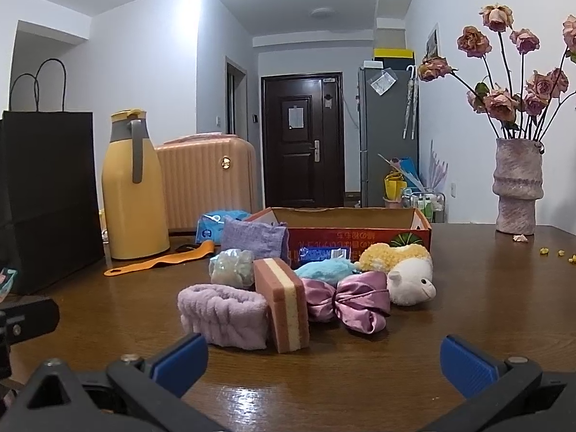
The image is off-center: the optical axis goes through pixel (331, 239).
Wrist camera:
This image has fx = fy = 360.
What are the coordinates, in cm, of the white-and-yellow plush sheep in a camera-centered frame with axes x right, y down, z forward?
(9.5, 2.5, 42.9)

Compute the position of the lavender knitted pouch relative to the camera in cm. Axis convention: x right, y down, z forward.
(-10.5, -2.0, 52.1)

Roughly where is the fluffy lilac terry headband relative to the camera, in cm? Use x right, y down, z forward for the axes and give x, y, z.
(-9.7, 5.8, 32.5)

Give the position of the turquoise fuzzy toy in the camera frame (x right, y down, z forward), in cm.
(0.2, 1.9, 45.4)

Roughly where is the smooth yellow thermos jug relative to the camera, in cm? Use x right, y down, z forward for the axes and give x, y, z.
(-37.9, -11.7, 63.4)

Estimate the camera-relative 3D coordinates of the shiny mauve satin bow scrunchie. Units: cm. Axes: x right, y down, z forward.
(2.4, 5.0, 37.6)

